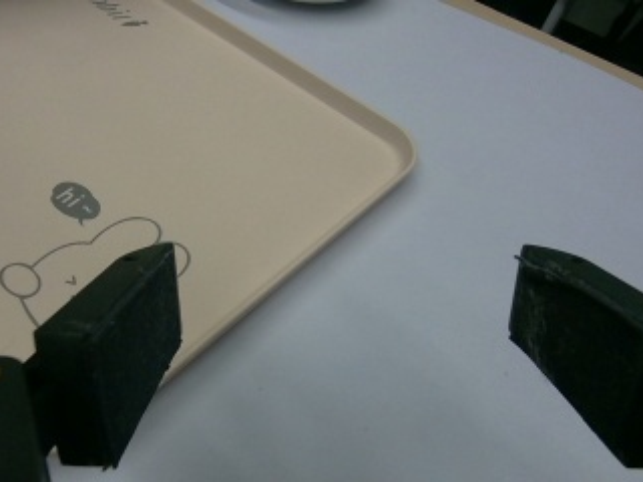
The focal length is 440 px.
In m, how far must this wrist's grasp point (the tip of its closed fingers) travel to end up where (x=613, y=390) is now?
0.061

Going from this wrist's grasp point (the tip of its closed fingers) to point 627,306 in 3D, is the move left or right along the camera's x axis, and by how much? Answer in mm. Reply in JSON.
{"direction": "right", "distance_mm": 45}

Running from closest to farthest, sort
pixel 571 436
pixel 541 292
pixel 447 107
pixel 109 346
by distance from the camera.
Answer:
pixel 109 346 < pixel 541 292 < pixel 571 436 < pixel 447 107

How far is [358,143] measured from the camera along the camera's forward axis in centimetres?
28.9

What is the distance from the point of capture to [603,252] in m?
0.264

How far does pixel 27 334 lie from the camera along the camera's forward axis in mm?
179

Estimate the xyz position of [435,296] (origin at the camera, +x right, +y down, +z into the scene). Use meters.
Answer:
(0.058, 0.028, 0.226)

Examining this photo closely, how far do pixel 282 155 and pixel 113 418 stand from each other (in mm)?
218

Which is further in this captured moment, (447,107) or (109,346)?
(447,107)

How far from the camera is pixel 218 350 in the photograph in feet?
0.622

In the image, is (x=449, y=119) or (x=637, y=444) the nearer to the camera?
(x=637, y=444)

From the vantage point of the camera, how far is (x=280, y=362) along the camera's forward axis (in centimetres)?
19.1

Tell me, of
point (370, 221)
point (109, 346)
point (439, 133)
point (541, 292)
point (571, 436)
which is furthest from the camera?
point (439, 133)

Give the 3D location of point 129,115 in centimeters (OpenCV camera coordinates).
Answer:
(-12.2, -8.0, 27.4)

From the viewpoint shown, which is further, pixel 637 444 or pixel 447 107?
pixel 447 107

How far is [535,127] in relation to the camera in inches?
13.20

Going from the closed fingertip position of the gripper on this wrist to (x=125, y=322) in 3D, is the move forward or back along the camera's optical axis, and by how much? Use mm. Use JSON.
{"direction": "back", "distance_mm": 41}

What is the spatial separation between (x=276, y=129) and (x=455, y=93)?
0.156 metres

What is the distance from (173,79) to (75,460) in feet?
0.936

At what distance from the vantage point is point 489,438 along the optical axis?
7.28 inches

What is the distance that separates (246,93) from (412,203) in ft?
0.464

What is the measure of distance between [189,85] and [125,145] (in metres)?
0.073

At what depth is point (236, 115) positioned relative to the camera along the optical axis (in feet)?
0.946

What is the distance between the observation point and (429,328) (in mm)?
213

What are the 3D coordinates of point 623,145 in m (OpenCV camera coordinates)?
(0.230, -0.073, 0.337)

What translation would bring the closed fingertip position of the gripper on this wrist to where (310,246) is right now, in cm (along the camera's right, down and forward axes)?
(-1.1, -0.4, 11.9)

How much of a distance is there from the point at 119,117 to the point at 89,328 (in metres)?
0.244
